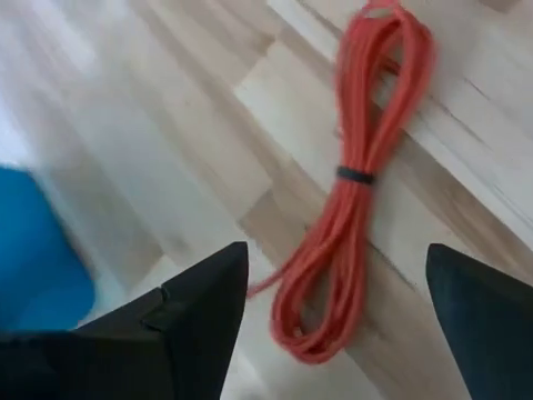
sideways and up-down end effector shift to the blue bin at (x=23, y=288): 16 cm to the left, then 5 cm down.
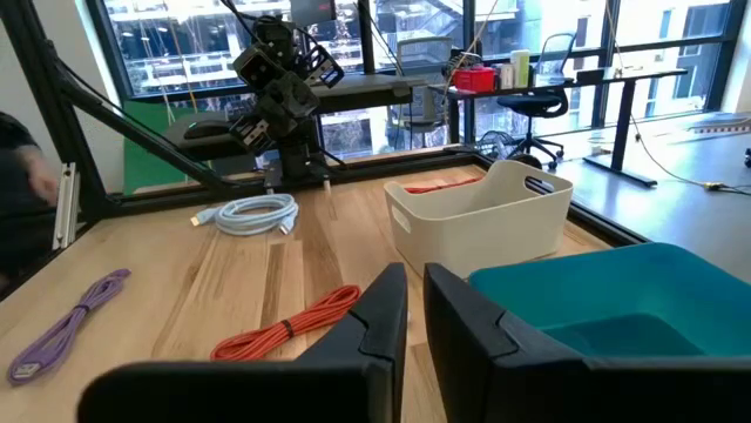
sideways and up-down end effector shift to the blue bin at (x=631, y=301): 21 cm to the right, then 13 cm down.
